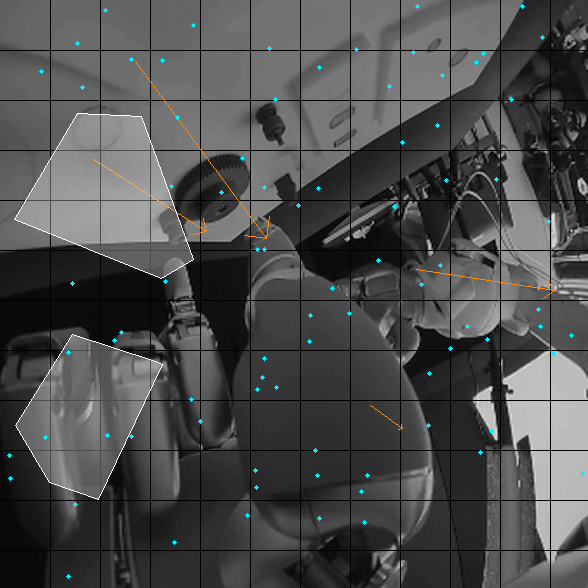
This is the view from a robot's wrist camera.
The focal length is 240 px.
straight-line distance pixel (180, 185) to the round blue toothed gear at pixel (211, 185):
2.3 centimeters.
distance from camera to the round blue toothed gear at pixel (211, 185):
15.3 centimeters.
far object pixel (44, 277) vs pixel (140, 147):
Pixel (44, 277).
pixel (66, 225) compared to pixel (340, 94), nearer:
Pixel (66, 225).
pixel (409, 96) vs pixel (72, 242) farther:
Pixel (409, 96).
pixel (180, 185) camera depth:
14.9 centimeters.
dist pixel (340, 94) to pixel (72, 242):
20.6 centimeters.
